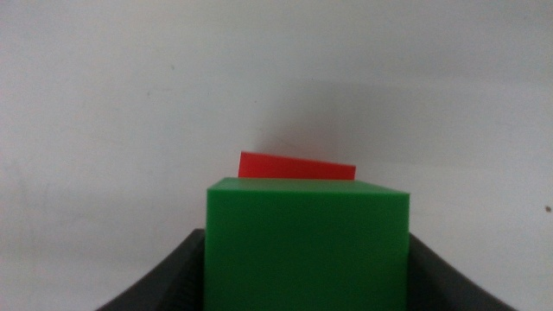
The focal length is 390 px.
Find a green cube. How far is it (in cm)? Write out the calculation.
Position in the image: (308, 236)
Endpoints: (206, 244), (408, 244)
Apparent size = 408 − 206 = 202 px
Real size ≈ 5.4 cm
Distance = focal length × real size / apparent size = 390 × 5.4 / 202 = 10.4 cm
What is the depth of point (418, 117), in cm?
21.8
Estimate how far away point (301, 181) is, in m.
0.168
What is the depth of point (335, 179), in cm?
19.8
